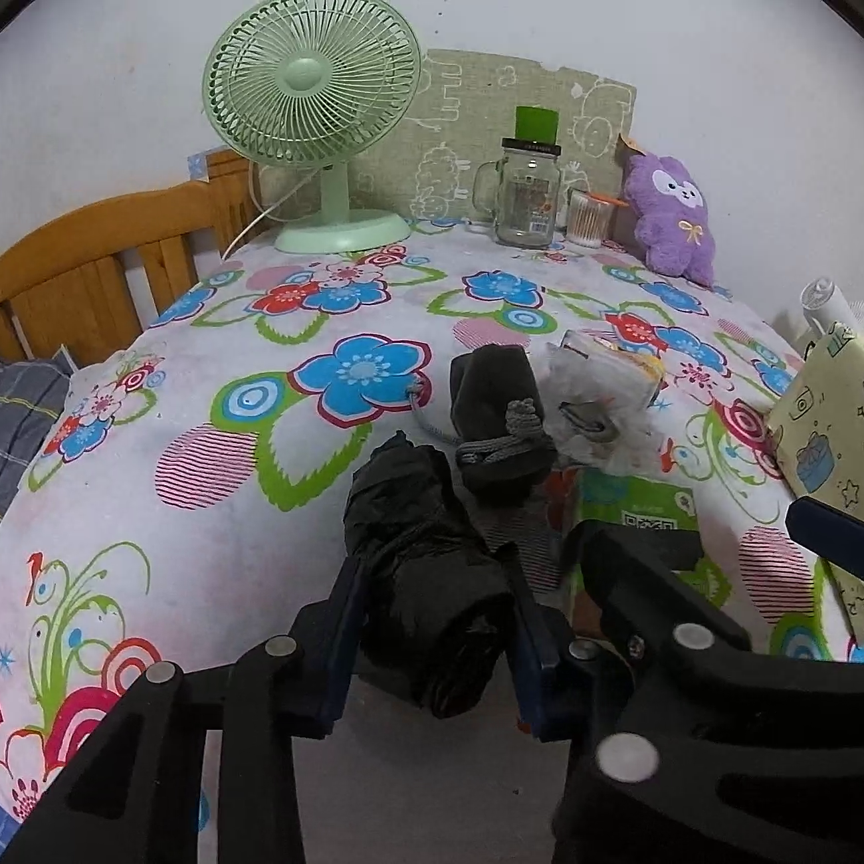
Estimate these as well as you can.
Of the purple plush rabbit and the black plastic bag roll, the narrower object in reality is the black plastic bag roll.
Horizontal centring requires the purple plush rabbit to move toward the left.
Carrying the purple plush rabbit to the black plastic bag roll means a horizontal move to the left in the frame.
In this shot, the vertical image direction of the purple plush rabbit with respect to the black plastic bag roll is up.
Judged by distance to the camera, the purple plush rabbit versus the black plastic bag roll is farther.
